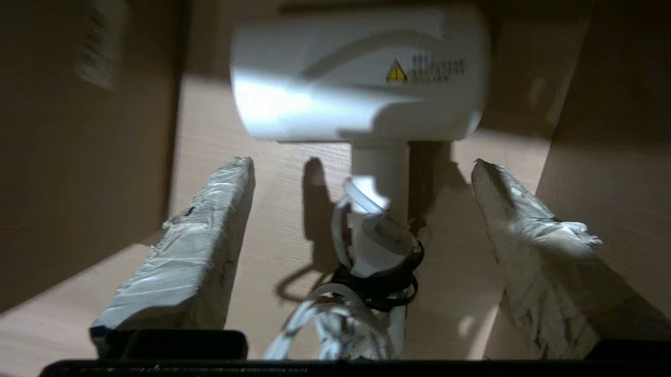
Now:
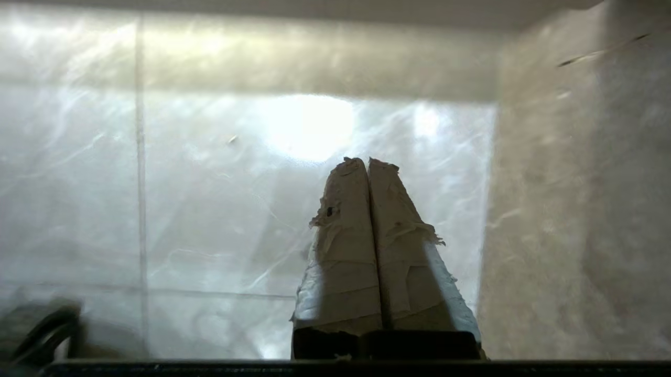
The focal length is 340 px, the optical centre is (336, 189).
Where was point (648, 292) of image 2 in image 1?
out of view
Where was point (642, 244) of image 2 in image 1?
out of view
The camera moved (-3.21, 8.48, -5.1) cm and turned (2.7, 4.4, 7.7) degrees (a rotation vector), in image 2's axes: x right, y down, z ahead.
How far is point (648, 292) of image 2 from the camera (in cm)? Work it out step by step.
In image 1: out of view, so can't triangulate
Estimated depth ≈ 25.6 cm
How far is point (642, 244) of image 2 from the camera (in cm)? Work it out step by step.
In image 1: out of view, so can't triangulate
Estimated depth ≈ 26.2 cm
